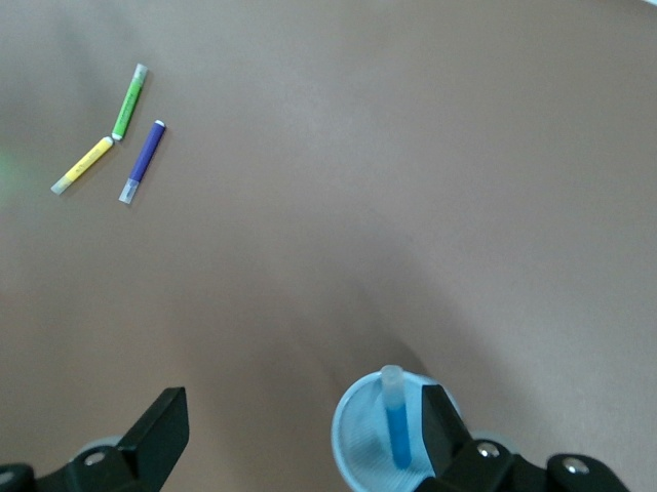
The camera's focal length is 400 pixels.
Gripper-to-blue marker at (395,420) alignment offset, please. Answer in cm. A rough figure will do.
Answer: Right 6 centimeters, down 9 centimeters.
If the gripper moves 30 centimeters in the direction it points, is it still short of the blue marker at (395,420), or not? Yes or no?
Answer: No.
